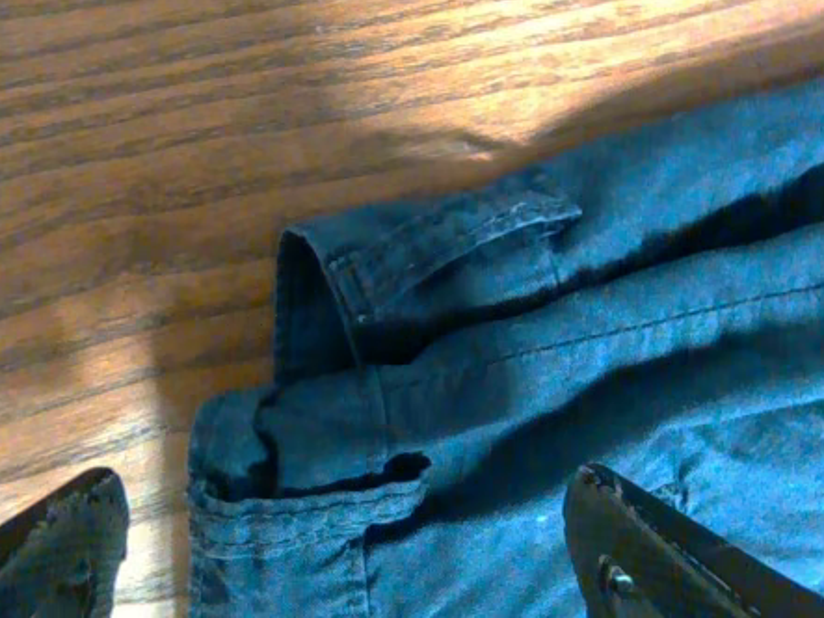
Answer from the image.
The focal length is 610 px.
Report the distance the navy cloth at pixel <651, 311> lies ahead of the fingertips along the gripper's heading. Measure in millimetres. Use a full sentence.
The forward offset of the navy cloth at pixel <651, 311> from the gripper's fingertips along the gripper's axis is 31 mm.
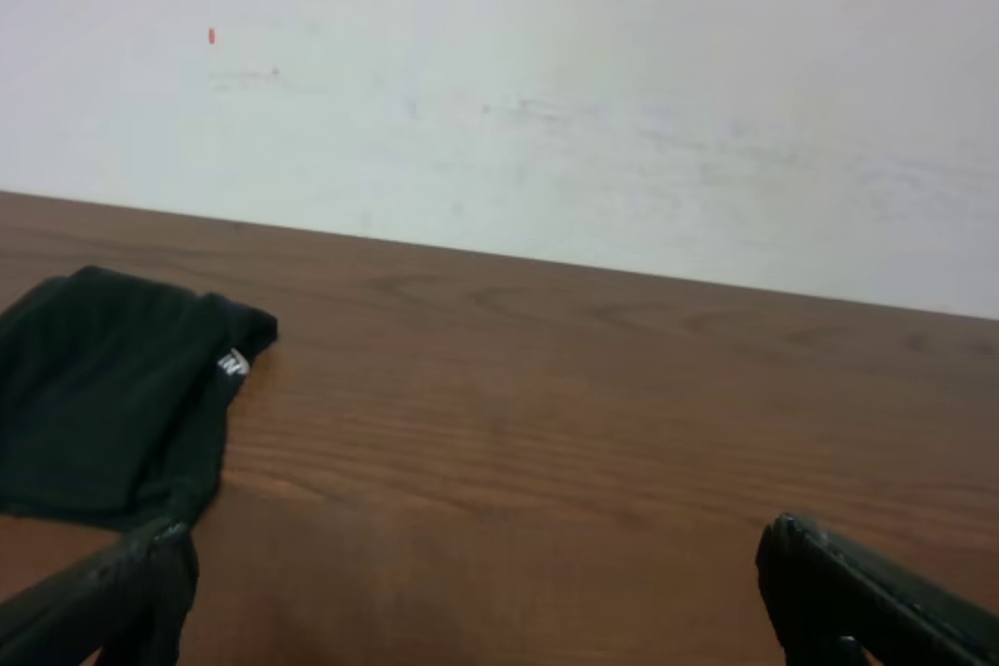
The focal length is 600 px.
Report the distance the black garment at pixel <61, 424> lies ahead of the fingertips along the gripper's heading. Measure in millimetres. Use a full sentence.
The forward offset of the black garment at pixel <61, 424> from the gripper's fingertips along the gripper's axis is 176 mm.
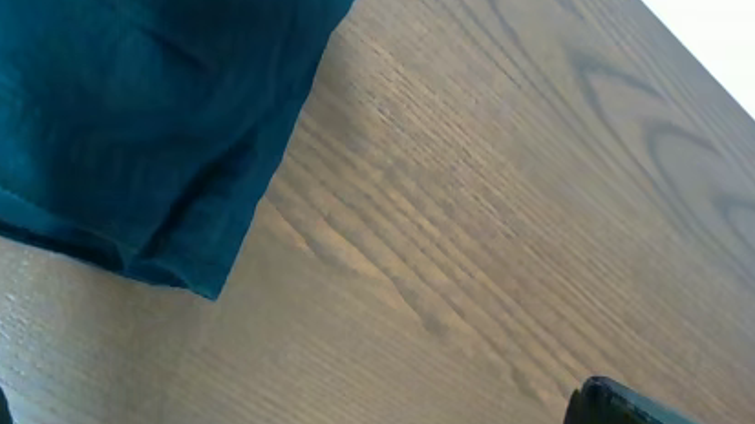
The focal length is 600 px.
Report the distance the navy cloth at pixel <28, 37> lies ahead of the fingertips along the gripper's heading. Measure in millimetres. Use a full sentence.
The forward offset of the navy cloth at pixel <28, 37> from the gripper's fingertips along the gripper's axis is 184 mm.
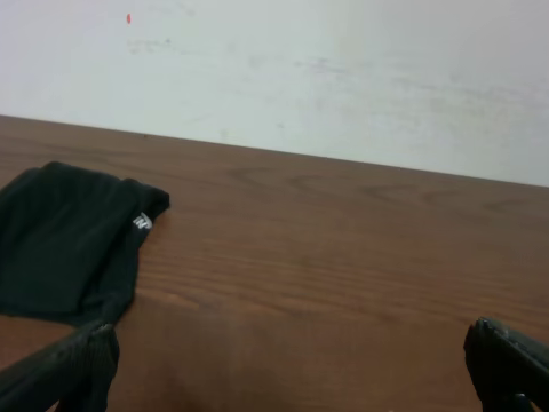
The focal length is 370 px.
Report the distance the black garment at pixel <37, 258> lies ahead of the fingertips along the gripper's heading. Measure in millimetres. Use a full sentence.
The forward offset of the black garment at pixel <37, 258> from the gripper's fingertips along the gripper's axis is 180 mm.
